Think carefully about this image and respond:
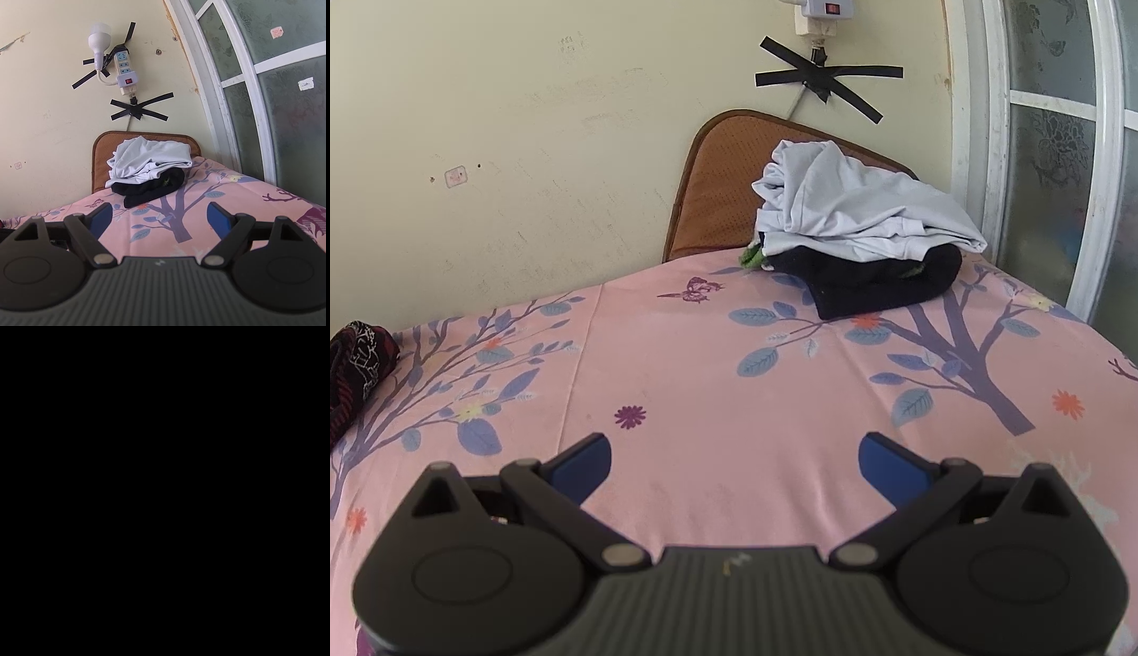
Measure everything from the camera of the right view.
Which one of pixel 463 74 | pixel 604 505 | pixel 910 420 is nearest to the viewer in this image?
pixel 604 505

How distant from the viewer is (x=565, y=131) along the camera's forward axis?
0.435 meters

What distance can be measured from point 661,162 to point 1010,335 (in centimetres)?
46.5

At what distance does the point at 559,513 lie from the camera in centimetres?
6.8

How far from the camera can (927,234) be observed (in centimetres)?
33.7

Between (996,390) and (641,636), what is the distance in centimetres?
31.9

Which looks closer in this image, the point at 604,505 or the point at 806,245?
the point at 604,505

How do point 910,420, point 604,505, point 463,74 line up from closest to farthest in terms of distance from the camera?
point 604,505 < point 910,420 < point 463,74

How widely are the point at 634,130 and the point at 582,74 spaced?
109 mm

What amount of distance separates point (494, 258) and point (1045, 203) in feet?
2.743

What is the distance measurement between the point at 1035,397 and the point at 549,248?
0.591 metres

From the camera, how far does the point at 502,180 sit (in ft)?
1.449

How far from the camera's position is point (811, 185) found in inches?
15.33

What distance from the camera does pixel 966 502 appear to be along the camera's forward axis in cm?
7.6

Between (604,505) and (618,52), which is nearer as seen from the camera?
(604,505)

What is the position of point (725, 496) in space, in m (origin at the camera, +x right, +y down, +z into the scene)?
(-0.006, 0.103, 0.226)

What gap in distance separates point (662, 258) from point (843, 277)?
28.1cm

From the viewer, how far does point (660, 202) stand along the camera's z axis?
0.517 meters

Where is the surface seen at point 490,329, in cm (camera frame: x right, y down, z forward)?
(-33.8, -0.1, 47.3)

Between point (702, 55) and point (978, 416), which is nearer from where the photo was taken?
point (978, 416)

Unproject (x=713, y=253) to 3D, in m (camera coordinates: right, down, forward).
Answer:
(-0.029, -0.104, 0.539)

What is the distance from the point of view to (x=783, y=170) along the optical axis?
0.411 meters

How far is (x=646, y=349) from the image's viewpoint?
1.225 feet
